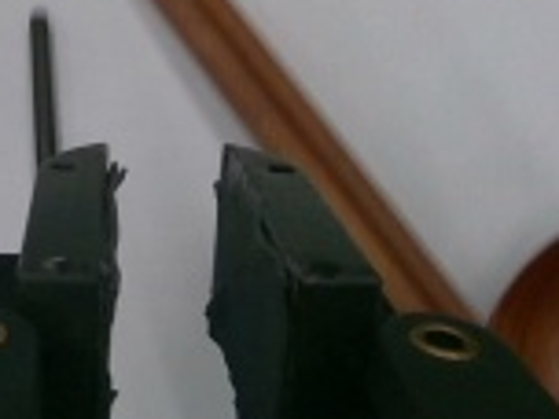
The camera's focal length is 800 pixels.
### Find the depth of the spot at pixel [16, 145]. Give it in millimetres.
Approx. 168 millimetres.

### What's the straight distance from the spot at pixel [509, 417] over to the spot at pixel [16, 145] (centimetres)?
Approx. 12.8 centimetres.

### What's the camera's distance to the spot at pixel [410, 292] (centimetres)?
Approx. 15.9 centimetres.

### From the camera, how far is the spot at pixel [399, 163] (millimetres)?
Approx. 183 millimetres.

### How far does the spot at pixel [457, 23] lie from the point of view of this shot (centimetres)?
Approx. 20.2 centimetres.

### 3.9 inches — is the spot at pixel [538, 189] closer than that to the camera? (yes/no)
No.

